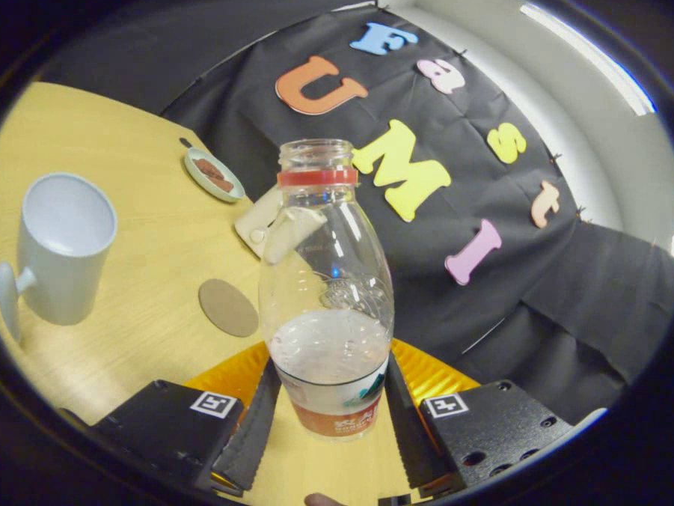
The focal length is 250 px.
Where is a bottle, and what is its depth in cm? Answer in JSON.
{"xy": [326, 299], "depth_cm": 9.1}
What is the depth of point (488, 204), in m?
0.840
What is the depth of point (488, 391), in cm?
6.3
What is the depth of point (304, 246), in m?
0.092
